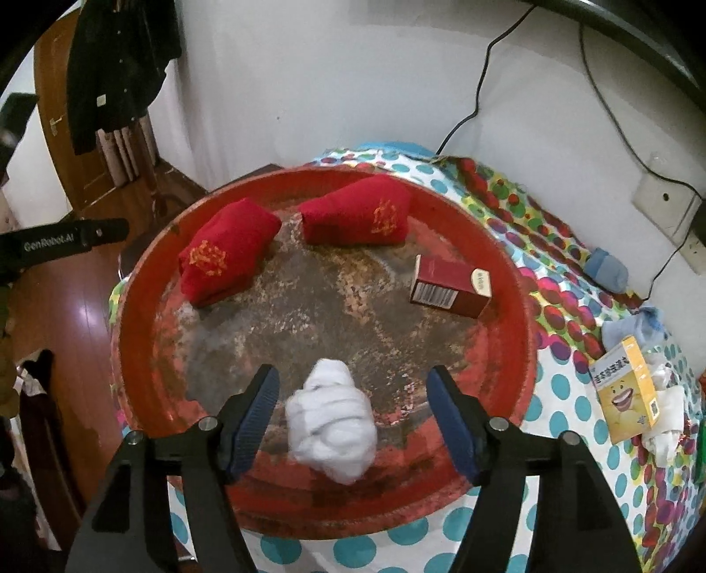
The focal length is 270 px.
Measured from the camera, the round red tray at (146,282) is 18.5 centimetres away.
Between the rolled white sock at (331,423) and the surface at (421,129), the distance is 43.2 centimetres.
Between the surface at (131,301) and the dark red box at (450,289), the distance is 25.1 centimetres.
